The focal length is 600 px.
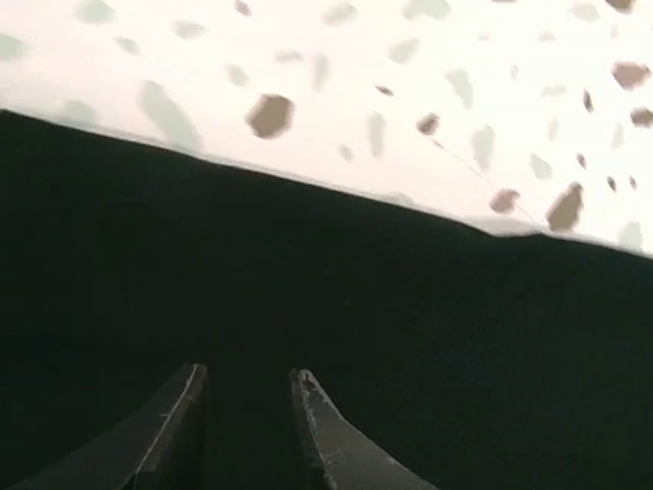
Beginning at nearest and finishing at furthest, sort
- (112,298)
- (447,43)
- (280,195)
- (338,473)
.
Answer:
(338,473) → (112,298) → (280,195) → (447,43)

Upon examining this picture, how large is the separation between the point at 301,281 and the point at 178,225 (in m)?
0.052

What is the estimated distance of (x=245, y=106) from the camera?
229 millimetres

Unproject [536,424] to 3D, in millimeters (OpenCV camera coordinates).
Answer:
(92, 79, 266)

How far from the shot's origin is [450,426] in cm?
25.3

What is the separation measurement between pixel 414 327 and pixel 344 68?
108 mm

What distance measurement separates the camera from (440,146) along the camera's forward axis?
10.08 inches

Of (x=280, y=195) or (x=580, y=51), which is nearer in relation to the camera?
(x=280, y=195)

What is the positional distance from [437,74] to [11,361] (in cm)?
19.9

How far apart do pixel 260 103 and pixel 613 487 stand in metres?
0.233

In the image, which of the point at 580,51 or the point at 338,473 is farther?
the point at 580,51

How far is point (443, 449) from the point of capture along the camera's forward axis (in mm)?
252

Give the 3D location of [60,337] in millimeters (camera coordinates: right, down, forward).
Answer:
(-95, 33, 205)

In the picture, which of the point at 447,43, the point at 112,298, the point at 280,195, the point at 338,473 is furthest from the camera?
the point at 447,43

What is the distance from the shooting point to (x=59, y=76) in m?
0.207

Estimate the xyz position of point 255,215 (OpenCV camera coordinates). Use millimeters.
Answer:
(-27, -11, 229)

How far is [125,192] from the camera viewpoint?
214 millimetres

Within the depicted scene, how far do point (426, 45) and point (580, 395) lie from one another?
0.167 meters

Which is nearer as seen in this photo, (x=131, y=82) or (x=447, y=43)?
(x=131, y=82)

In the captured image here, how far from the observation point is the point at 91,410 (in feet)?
0.683

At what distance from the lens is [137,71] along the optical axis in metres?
0.216

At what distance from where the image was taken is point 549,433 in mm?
267

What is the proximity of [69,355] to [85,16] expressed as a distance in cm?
12.1
